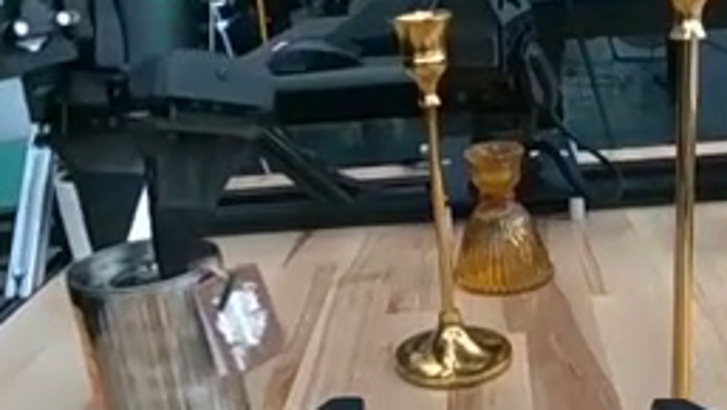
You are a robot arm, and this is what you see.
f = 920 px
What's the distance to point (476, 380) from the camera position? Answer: 50.2 cm
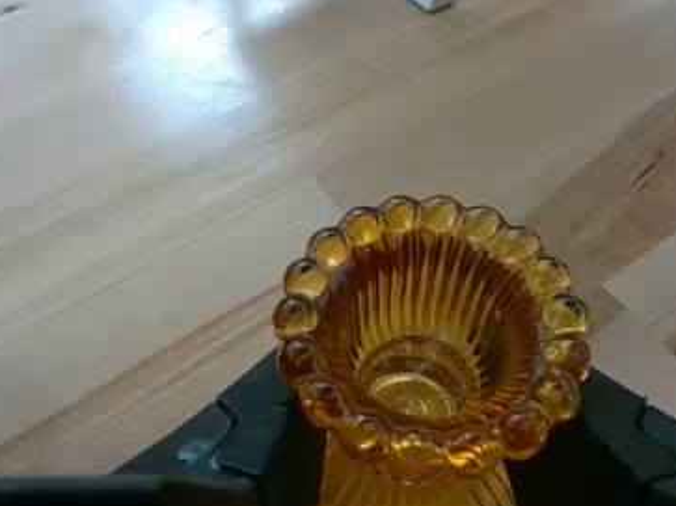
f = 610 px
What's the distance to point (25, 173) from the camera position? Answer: 20.8 cm
